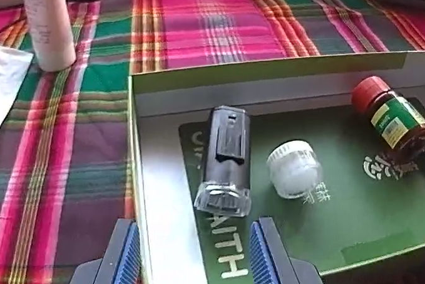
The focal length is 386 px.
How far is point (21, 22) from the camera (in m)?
0.380
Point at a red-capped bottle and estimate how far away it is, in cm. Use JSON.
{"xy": [393, 118], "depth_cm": 21.1}
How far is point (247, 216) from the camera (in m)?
0.197
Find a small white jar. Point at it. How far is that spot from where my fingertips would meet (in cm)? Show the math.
Where the fingertips would meet: at (190, 230), depth: about 13.1 cm
Small white jar: at (292, 171), depth: about 18.9 cm
Ahead = object depth - fingertip depth = 18.9 - 13.1 = 5.8 cm
Right of the fingertips: about 5.1 cm
Down from the fingertips: about -1.4 cm
Distance = sqrt(ahead^2 + right^2 + down^2) = sqrt(5.8^2 + 5.1^2 + (-1.4)^2) = 7.8 cm
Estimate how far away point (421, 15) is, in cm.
38.7
